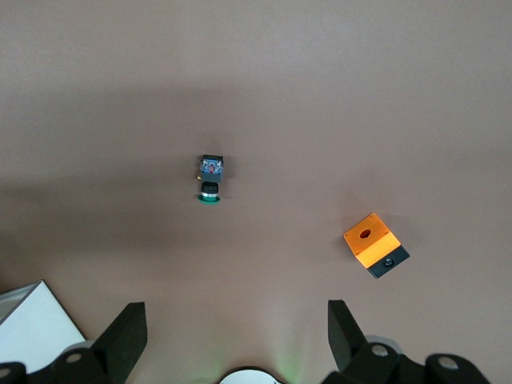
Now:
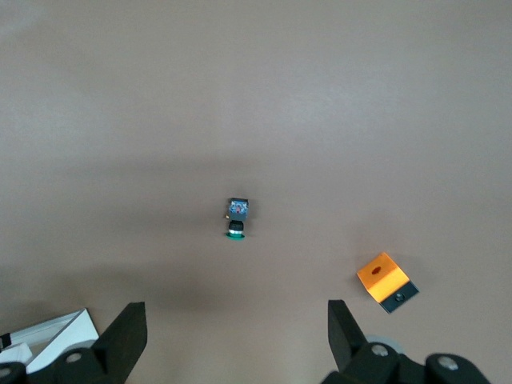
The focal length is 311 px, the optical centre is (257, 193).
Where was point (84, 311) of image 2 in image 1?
[41, 283]
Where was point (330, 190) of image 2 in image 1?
[318, 144]
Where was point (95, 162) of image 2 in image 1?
[29, 112]
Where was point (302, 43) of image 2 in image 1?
out of view
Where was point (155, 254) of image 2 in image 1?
[117, 220]
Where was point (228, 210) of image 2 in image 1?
[199, 170]
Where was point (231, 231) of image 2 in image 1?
[204, 194]
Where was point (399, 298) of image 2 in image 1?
[388, 262]
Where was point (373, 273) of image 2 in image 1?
[361, 236]
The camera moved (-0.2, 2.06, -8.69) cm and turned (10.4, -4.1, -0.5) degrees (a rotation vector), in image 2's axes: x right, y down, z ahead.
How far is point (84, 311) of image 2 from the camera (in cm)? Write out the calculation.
In image 1: (41, 283)
Lens distortion: small
Without the rotation = (41, 283) rotated by (-10.4, 4.1, 0.5) degrees = (58, 340)
Parallax in y = 340 - 311 = 29 px
Pixels from centre = 340 - 193 = 147 px
Depth = (focal length × move down - pixels from centre × move ahead) / parallax = (311 × 2.06 - 147 × (-8.69)) / 29 = (640.66 - (-1277.43)) / 29 = 1918.09 / 29 = 66.1 cm
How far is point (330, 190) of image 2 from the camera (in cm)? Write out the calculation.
In image 1: (318, 144)
Lens distortion: small
Without the rotation = (318, 144) rotated by (-10.4, 4.1, 0.5) degrees = (341, 201)
Parallax in x = 341 - 330 = 11 px
Pixels from centre = 341 - 257 = 84 px
Depth = (focal length × move right - pixels from centre × move ahead) / parallax = (311 × (-0.2) - 84 × (-8.69)) / 11 = (-62.2 - (-729.96)) / 11 = 667.76 / 11 = 60.7 cm
